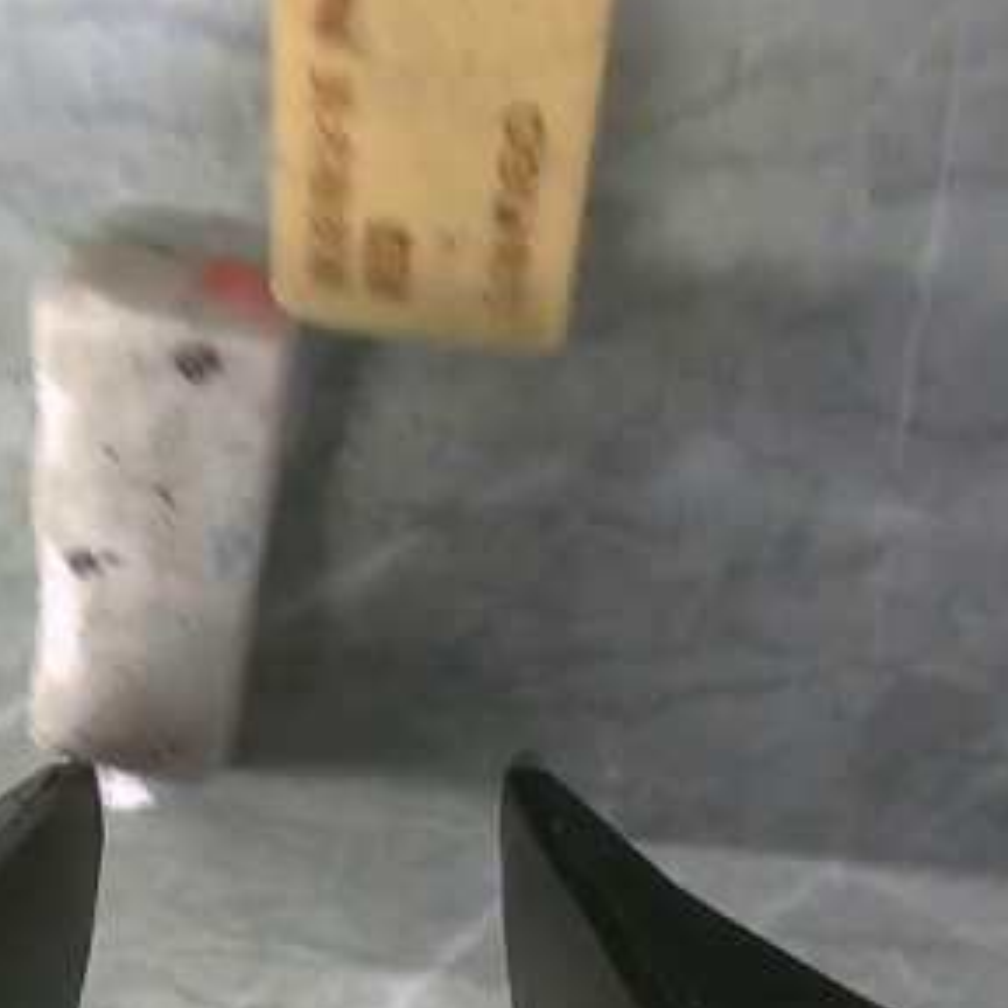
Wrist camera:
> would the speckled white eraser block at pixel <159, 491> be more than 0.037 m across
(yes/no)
No.
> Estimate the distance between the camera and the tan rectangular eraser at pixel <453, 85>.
0.088 m.
